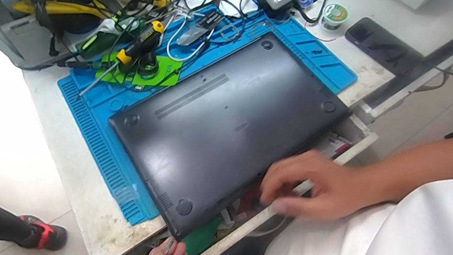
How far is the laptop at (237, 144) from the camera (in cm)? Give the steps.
Endpoints: (141, 180), (319, 80)
True size ≈ 35.2 cm
Size in the image = √((319 - 141)² + (180 - 80)²) = 204 px
Focal length ≈ 240 px
Depth = focal length · true size / size in the image = 240 · 35.2 / 204 = 41.4 cm
